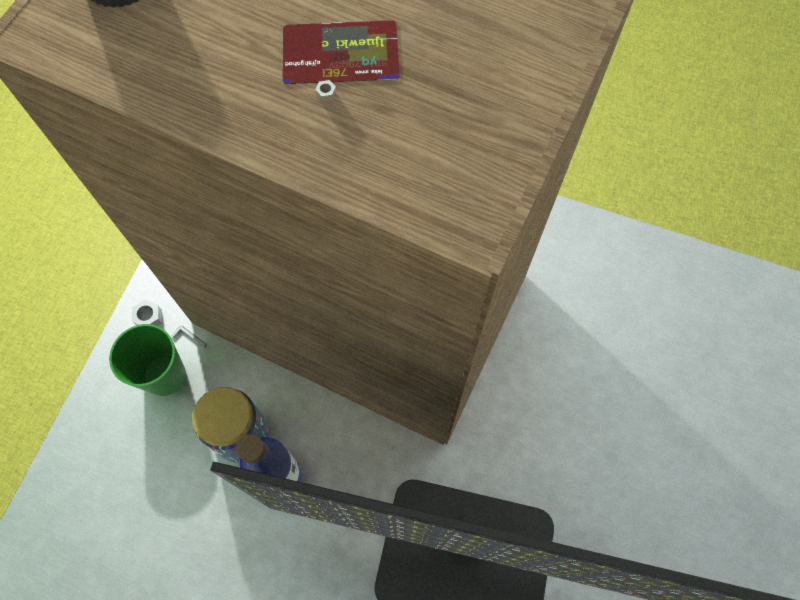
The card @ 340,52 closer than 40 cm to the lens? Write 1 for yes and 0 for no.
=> 0
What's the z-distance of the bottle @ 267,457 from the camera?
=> Around 86.4 cm
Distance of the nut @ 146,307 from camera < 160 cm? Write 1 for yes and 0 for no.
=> 1
